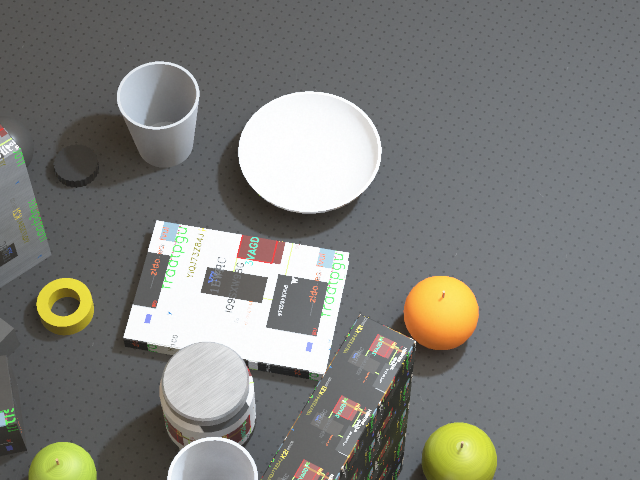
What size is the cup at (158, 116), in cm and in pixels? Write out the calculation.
True size ≈ 11.1 cm
Opposite edges: (158, 62), (158, 166)
Apparent size = 166 − 62 = 104 px
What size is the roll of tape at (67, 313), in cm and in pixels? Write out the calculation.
True size ≈ 5.8 cm
Opposite edges: (57, 280), (74, 333)
Apparent size = √((74 − 57)² + (333 − 280)²) = 56 px
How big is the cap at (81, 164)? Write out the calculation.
True size ≈ 4.5 cm
Opposite edges: (55, 171), (97, 160)
Apparent size = √((97 − 55)² + (171 − 160)²) = 43 px
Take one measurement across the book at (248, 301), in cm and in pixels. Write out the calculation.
True size ≈ 20.2 cm
Opposite edges: (139, 282), (336, 317)
Apparent size = √((336 − 139)² + (317 − 282)²) = 200 px
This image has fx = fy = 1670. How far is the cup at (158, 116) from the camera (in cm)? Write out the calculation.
Distance from the camera = focal length × true size / apparent size = 1670 × 11.1 / 104 = 178.2 cm
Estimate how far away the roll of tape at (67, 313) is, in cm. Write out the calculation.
Distance from the camera = focal length × true size / apparent size = 1670 × 5.8 / 56 = 173.0 cm
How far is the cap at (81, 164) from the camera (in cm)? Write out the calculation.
Distance from the camera = focal length × true size / apparent size = 1670 × 4.5 / 43 = 174.8 cm
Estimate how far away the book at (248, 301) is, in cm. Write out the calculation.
Distance from the camera = focal length × true size / apparent size = 1670 × 20.2 / 200 = 168.7 cm
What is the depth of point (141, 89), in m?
1.74
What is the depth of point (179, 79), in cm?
173.0
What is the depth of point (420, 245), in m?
1.72
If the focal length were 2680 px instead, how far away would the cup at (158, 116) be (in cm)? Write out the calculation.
Distance from the camera = focal length × true size / apparent size = 2680 × 11.1 / 104 = 286.0 cm
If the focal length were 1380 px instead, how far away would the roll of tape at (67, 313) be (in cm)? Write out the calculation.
Distance from the camera = focal length × true size / apparent size = 1380 × 5.8 / 56 = 142.9 cm
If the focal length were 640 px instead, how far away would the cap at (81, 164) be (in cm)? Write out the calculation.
Distance from the camera = focal length × true size / apparent size = 640 × 4.5 / 43 = 67.0 cm
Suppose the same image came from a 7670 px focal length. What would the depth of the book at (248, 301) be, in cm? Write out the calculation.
Distance from the camera = focal length × true size / apparent size = 7670 × 20.2 / 200 = 774.7 cm
